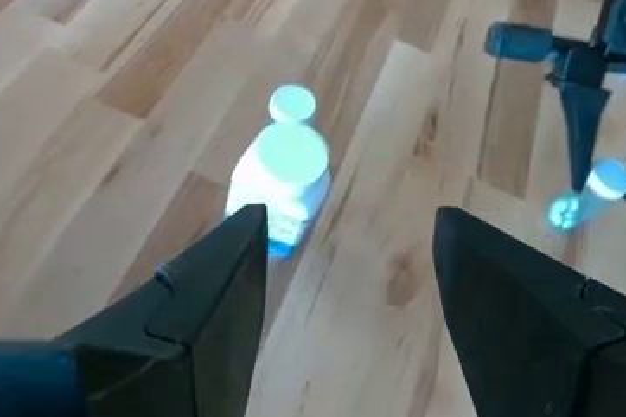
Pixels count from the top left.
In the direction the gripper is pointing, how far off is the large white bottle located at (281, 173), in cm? approximately 16.0 cm
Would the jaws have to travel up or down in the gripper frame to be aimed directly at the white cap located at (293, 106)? down
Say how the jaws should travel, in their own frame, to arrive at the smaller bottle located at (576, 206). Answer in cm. right 17.2 cm, down 12.1 cm, forward 24.8 cm
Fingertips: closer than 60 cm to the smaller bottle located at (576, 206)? yes
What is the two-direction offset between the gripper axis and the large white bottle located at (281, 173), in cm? left 2.5 cm, down 5.8 cm
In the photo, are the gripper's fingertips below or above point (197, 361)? above
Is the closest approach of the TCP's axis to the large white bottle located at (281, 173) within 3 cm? no
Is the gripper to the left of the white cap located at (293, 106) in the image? no
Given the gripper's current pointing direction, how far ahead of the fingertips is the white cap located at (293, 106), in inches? approximately 8.6 in
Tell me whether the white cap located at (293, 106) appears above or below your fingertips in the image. above
